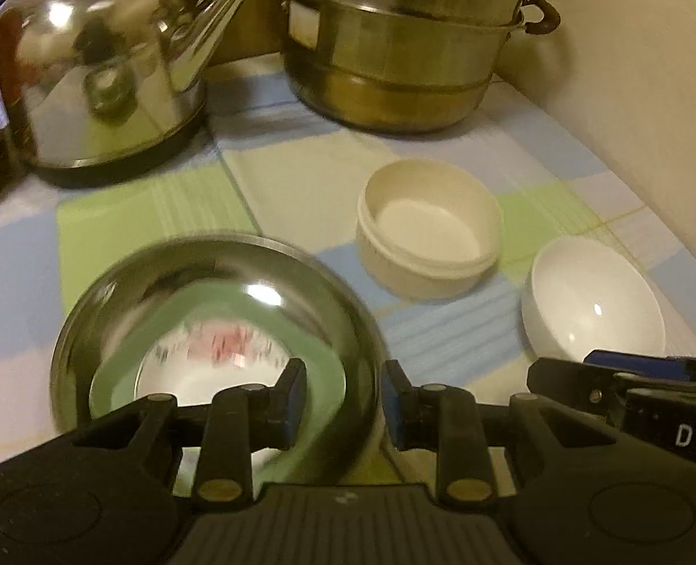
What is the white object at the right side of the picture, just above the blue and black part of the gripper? a white bowl
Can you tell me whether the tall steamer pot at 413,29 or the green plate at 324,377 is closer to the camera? the green plate
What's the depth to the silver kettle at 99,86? 0.29 m
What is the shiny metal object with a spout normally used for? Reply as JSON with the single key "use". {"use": "boiling water"}
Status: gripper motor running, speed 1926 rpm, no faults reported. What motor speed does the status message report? 1926 rpm
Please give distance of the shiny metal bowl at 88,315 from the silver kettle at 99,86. 0.20 m
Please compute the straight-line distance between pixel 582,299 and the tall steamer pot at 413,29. 0.28 m
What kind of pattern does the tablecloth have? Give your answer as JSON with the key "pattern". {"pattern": "plaid"}
